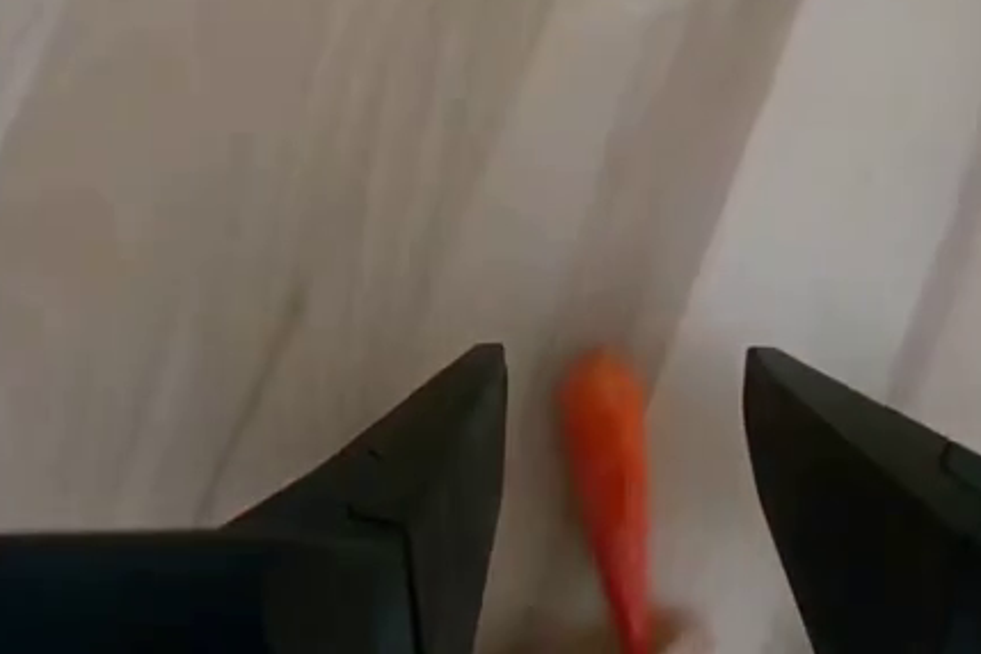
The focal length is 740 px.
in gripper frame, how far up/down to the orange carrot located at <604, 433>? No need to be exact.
2 centimetres down
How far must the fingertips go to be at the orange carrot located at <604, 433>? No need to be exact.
about 3 centimetres
